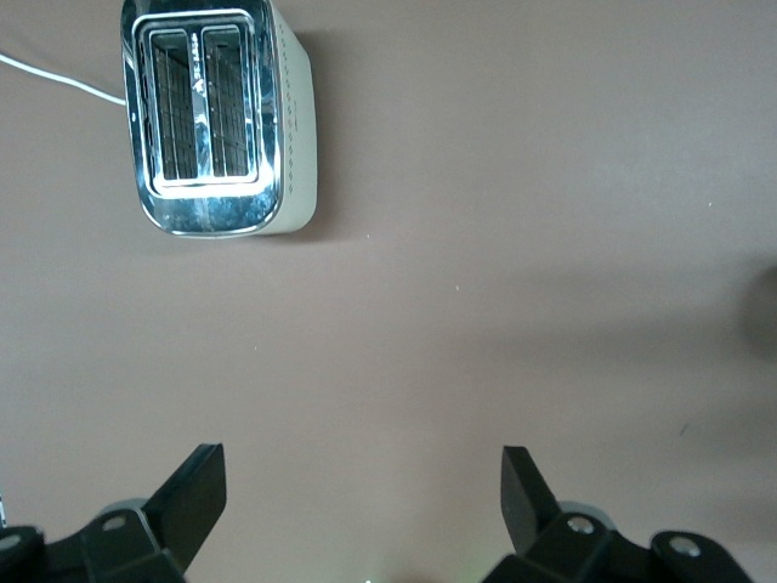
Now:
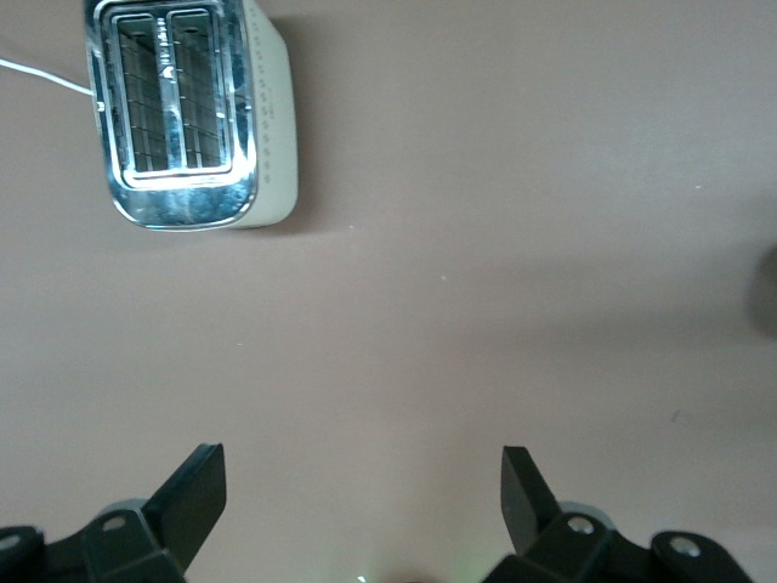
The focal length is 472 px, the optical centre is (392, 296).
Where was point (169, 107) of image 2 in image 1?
[199, 119]
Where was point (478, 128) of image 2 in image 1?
[495, 142]
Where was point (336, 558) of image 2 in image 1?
[345, 562]
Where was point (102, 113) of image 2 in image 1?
[135, 123]
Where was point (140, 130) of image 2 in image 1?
[169, 140]
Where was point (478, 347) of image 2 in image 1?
[490, 357]
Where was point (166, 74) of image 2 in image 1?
[198, 87]
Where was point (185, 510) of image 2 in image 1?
on the gripper
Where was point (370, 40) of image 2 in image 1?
[391, 55]
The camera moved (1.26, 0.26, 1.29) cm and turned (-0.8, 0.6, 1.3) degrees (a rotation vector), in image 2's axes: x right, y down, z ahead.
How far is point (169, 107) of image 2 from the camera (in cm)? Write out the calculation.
Match in image 1: (199, 119)
Lens distortion: small
With the camera's turn undone = (199, 119) rotated by (0.8, -0.6, -1.3) degrees = (188, 115)
Disparity in x = 188 - 169 = 19 px
Pixels from centre = 188 - 392 = -204 px
Depth = (focal length * move right - pixels from centre * move ahead) / disparity = (472 * 1.26 - (-204) * 1.29) / 19 = (594.72 - (-263.16)) / 19 = 857.88 / 19 = 45.2 cm
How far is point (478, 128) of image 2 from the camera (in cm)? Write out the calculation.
Match in image 1: (495, 142)
Lens distortion: small
With the camera's turn undone = (495, 142) rotated by (0.8, -0.6, -1.3) degrees = (487, 133)
Disparity in x = 487 - 478 = 9 px, too small to triangulate
Depth: about 60.1 cm
